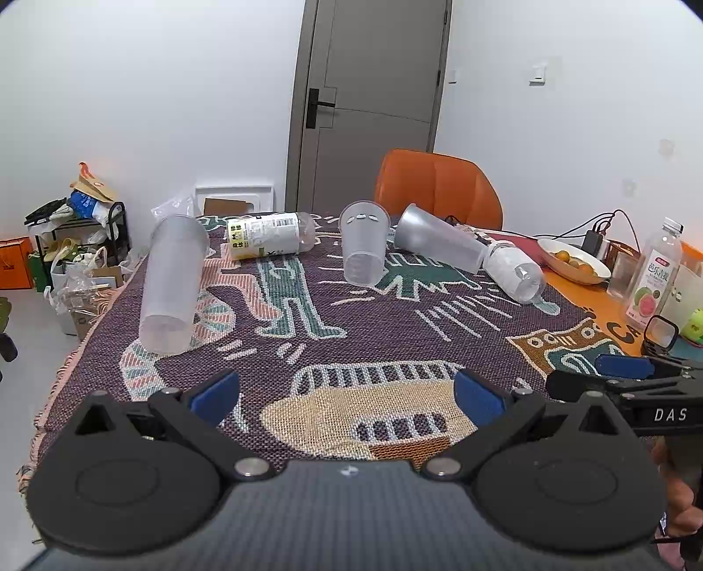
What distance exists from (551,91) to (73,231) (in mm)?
2498

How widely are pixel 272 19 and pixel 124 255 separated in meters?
1.628

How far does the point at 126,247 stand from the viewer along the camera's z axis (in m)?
1.648

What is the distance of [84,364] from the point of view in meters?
0.250

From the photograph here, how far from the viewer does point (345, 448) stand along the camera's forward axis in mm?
229

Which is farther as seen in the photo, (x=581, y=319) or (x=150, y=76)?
(x=150, y=76)

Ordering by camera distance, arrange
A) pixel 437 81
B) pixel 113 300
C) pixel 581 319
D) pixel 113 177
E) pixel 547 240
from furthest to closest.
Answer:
pixel 437 81
pixel 113 177
pixel 547 240
pixel 581 319
pixel 113 300

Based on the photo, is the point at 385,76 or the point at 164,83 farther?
the point at 385,76

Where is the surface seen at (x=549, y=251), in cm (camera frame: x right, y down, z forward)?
(49.2, -10.3, 69.1)

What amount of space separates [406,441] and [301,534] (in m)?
0.221

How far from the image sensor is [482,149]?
4.732 ft

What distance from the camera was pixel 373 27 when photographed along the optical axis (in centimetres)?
143.2

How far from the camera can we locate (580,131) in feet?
2.826

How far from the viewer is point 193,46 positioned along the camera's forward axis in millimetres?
1259

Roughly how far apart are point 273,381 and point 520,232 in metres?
1.321

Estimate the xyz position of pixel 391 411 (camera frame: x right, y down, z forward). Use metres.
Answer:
(0.037, 0.101, 0.267)

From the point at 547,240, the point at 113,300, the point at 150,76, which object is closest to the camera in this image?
the point at 113,300

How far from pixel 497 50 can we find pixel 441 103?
58.9cm

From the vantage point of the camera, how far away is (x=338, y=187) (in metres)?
1.897

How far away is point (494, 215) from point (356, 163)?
1.074 meters

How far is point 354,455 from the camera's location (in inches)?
8.81

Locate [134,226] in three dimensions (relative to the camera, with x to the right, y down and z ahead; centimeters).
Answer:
(-131.8, -41.3, 166.8)

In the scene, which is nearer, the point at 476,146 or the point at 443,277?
the point at 443,277
